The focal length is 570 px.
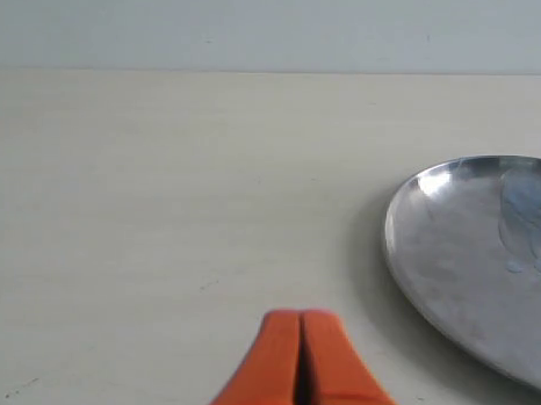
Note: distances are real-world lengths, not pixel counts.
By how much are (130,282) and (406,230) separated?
19.5 cm

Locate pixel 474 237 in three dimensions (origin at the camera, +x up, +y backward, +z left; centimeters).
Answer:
(-2.5, -41.1, -14.9)

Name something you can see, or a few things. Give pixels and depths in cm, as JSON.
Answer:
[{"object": "steel plate", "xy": [453, 266], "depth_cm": 38.4}]

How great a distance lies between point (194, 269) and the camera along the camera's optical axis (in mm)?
381

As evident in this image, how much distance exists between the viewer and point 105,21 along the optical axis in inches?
24.39

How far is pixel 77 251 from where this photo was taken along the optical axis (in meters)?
0.393

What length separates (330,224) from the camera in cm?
42.6

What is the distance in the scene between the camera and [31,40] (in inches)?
24.79

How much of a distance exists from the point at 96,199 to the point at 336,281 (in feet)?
0.643

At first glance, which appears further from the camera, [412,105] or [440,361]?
[412,105]

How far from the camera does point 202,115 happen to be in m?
0.566

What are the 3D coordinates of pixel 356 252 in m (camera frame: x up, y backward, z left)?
(-0.035, -0.399, -0.061)

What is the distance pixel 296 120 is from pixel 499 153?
0.195m

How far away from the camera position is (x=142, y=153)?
1.643ft

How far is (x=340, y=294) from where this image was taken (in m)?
0.365

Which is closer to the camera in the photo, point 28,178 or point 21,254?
point 21,254

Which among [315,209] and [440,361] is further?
[315,209]

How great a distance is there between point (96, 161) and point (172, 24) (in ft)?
0.700
